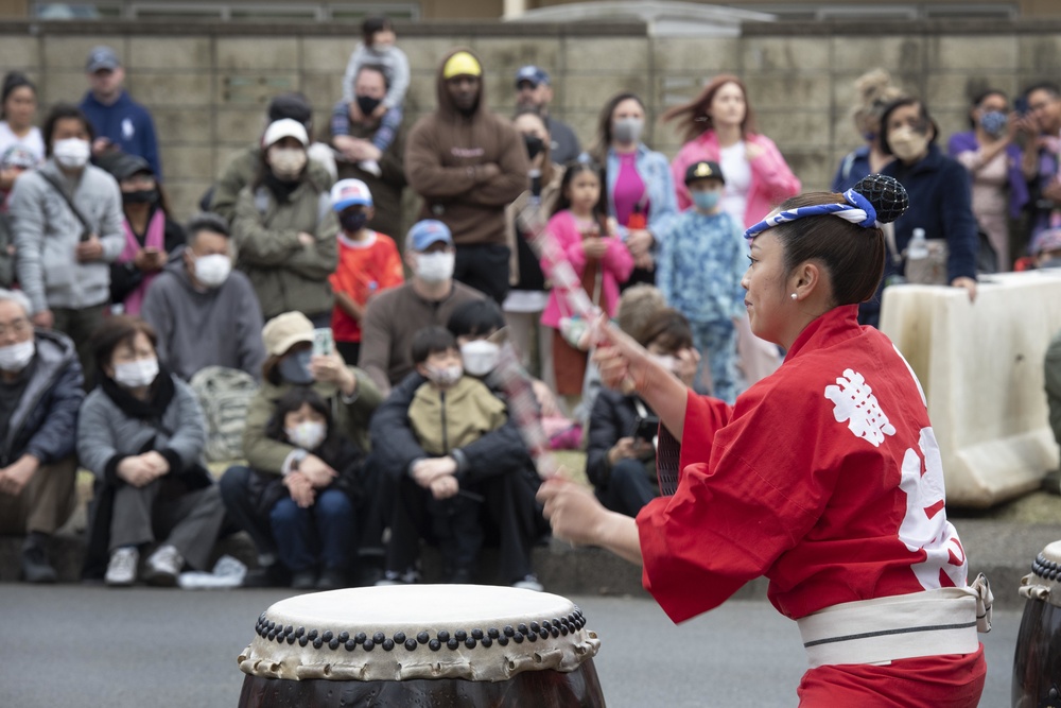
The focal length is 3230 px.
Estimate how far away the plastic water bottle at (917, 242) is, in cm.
1667.2
